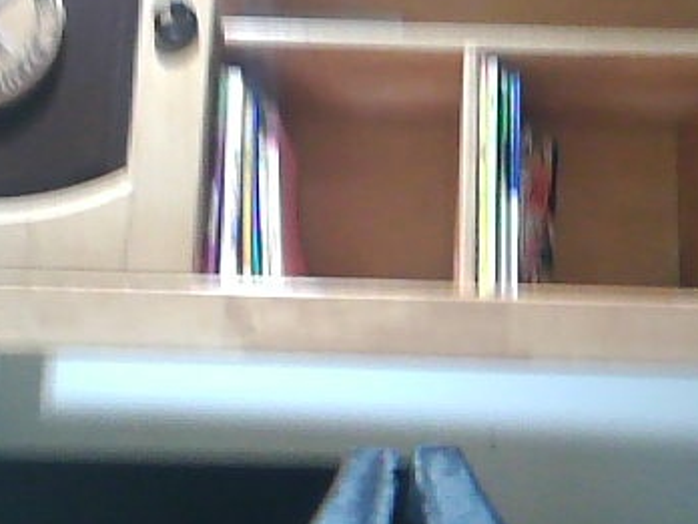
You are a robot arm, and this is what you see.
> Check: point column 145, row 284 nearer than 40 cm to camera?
No.
